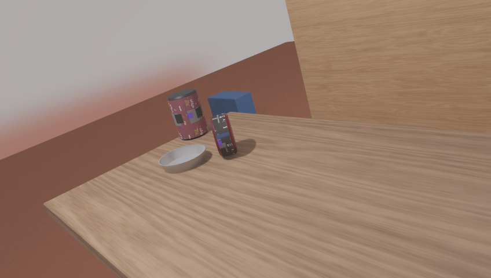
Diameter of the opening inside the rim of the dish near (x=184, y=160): 99 millimeters
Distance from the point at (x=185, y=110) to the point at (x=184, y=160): 149 millimeters
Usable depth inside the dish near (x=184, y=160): 19 millimeters
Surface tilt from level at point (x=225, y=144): 82°
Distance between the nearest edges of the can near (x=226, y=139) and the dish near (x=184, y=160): 27 millimeters
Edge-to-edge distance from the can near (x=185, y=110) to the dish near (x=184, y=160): 96 millimeters
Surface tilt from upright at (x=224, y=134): 20°
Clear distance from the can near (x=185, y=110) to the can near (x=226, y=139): 134 millimeters
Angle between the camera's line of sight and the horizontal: 19°
